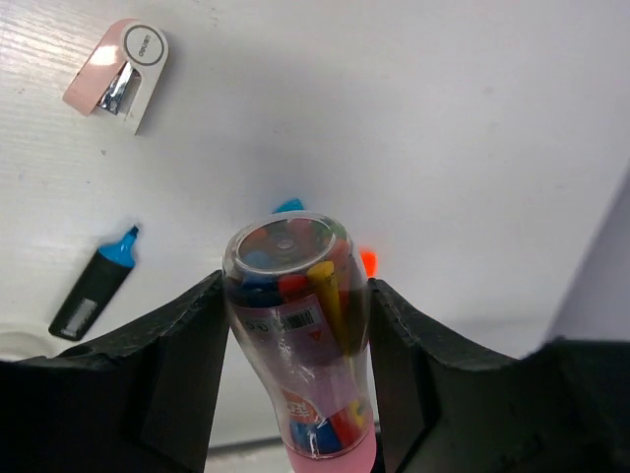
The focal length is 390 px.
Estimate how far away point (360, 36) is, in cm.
29.2
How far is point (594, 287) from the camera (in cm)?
56.9
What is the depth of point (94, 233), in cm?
26.8
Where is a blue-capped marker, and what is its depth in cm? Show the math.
Position in the image: (112, 263)
Edges: (60, 337), (136, 227)
Apparent size = √((136 - 60)² + (337 - 227)²) = 134 px
True size ≈ 9.8 cm
Distance from the camera = focal length · true size / apparent size = 390 · 9.8 / 134 = 28.5 cm
